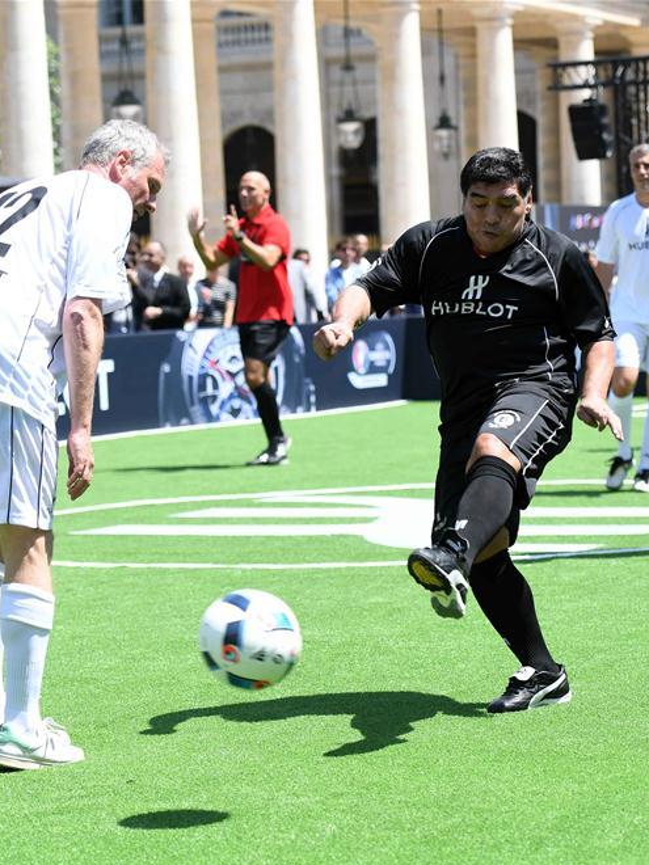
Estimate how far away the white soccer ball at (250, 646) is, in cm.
609.4
